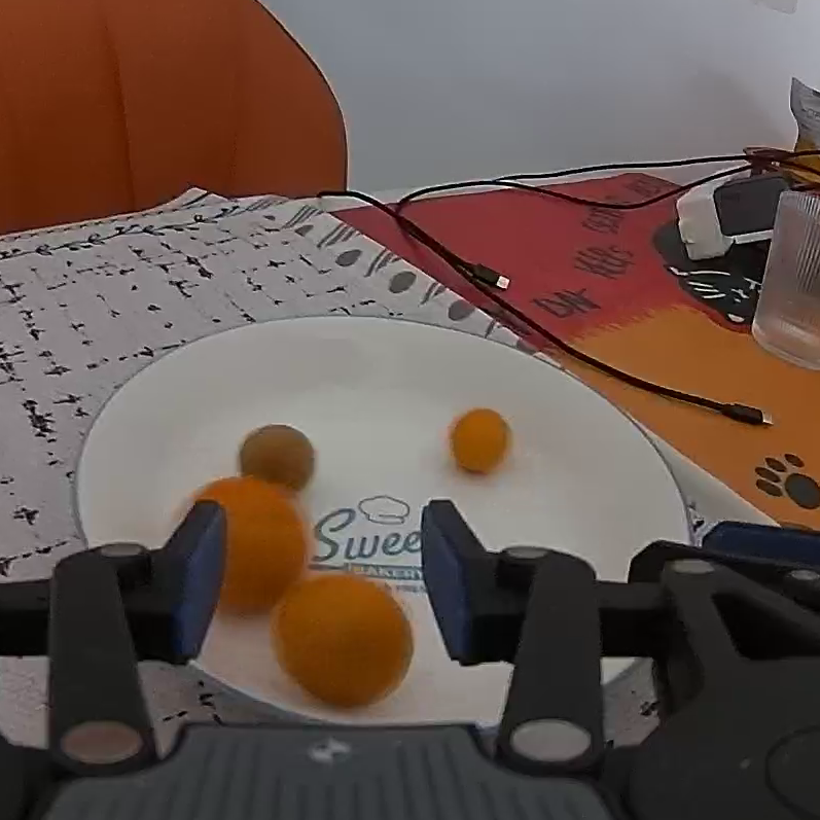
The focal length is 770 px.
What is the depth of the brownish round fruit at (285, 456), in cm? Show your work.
Physical span ~ 2.8 cm
Edge pixels: (242, 443), (314, 465)
Apparent span = sqrt((314 - 242)**2 + (465 - 443)**2) = 75 px
Distance = focal length * physical span / apparent span = 770 * 2.8 / 75 = 28.7 cm
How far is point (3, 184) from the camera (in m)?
0.635
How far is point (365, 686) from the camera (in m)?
0.179
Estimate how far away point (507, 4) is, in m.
0.959
